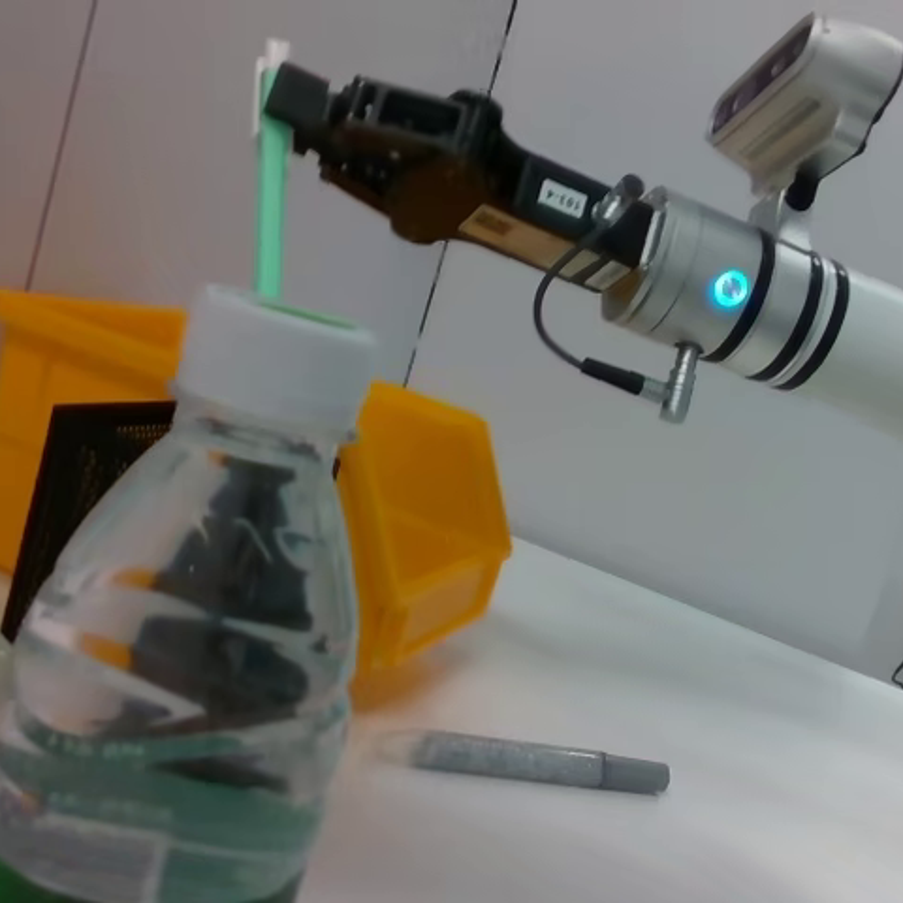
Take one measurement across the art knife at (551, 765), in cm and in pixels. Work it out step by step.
Actual size: about 12.8 cm
Edge pixels: (374, 743), (669, 780)
Apparent size = sqrt((669 - 374)^2 + (780 - 743)^2) = 297 px
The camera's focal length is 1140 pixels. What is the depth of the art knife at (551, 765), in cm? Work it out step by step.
Distance from the camera = focal length * actual size / apparent size = 1140 * 12.8 / 297 = 49.1 cm
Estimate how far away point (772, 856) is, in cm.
47.6
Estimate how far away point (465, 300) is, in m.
0.92
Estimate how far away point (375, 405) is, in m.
0.59
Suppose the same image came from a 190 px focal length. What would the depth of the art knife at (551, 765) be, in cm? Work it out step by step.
Distance from the camera = focal length * actual size / apparent size = 190 * 12.8 / 297 = 8.2 cm
